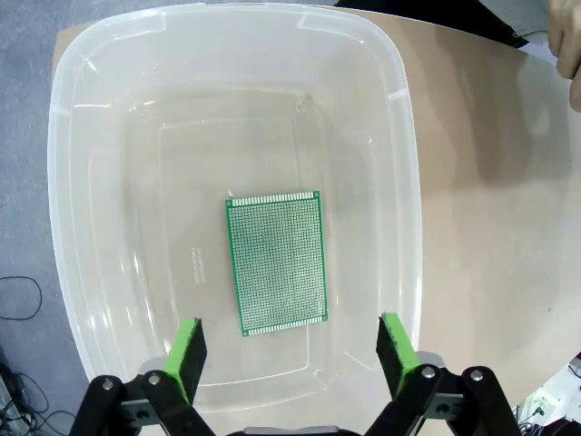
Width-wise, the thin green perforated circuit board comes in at 0.079 m.
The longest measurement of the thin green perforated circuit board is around 0.120 m.
